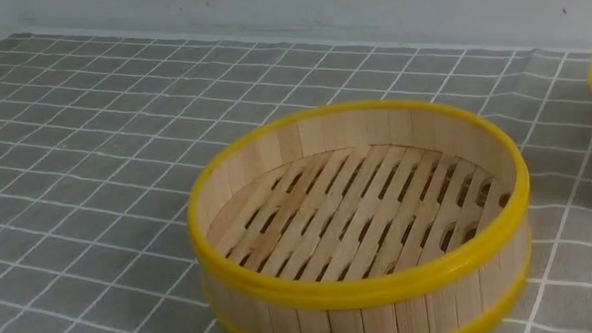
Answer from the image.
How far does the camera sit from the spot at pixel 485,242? 0.445 meters
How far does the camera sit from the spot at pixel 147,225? 0.621 meters
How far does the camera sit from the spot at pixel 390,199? 0.556 meters
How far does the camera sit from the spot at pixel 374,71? 0.779 meters
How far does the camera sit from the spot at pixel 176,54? 0.892 meters
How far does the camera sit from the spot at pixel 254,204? 0.578 meters
